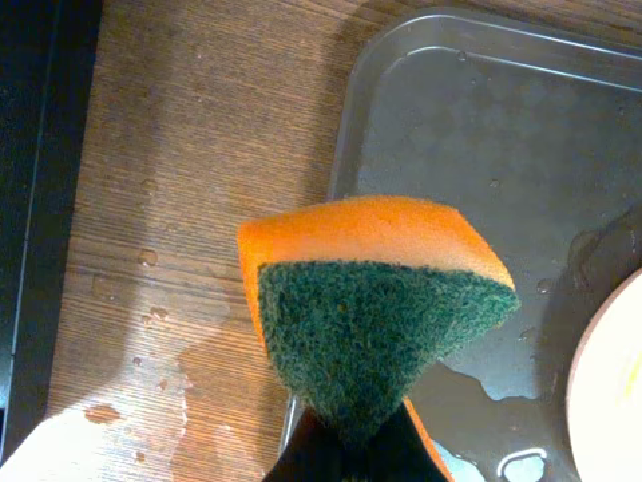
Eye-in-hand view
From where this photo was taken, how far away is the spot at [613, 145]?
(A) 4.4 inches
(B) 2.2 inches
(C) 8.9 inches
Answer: (C)
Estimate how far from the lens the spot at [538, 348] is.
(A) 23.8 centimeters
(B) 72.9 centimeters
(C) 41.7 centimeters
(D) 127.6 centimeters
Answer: (A)
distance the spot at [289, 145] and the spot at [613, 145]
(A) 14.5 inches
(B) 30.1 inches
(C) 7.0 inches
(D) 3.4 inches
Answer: (C)
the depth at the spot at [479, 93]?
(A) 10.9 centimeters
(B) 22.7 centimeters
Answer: (B)
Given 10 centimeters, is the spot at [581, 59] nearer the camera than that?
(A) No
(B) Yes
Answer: (A)
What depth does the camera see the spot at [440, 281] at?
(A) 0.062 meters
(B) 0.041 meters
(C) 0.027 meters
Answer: (A)
